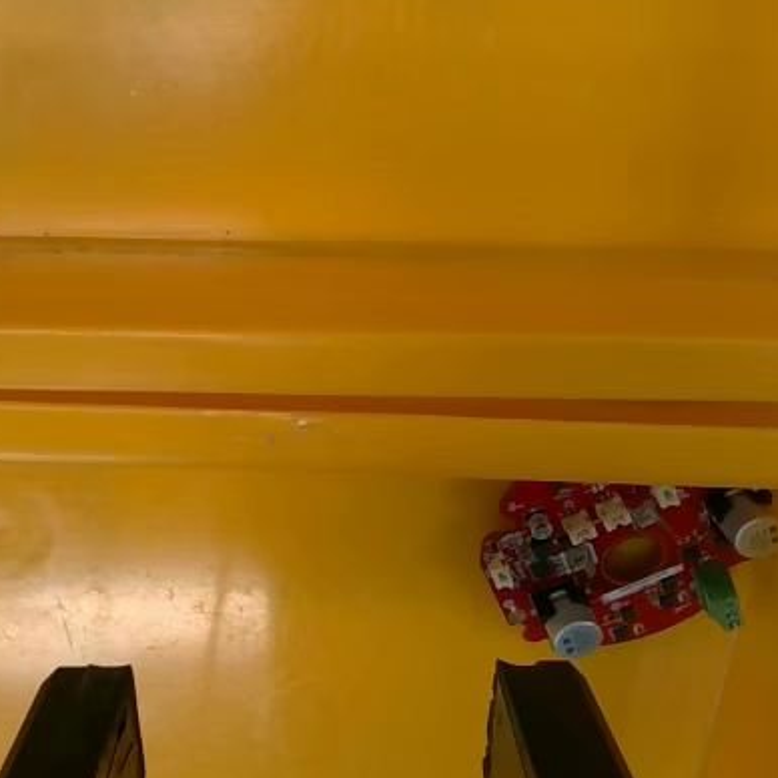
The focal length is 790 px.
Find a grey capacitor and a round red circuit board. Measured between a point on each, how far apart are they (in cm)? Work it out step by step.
Grey capacitor: at (570, 628), depth: about 24.2 cm
Round red circuit board: at (638, 562), depth: about 25.7 cm
Offset in the image plane: about 3.1 cm
Depth offset = 25.7 - 24.2 = 1.5 cm
Total distance = sqrt(offset in the image plane^2 + depth offset^2) = sqrt(3.1^2 + 1.5^2) = 3.4 cm
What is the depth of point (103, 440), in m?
0.18
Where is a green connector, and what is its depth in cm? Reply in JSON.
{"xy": [714, 584], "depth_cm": 25.2}
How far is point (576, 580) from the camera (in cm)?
25.1
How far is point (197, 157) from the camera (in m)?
0.22
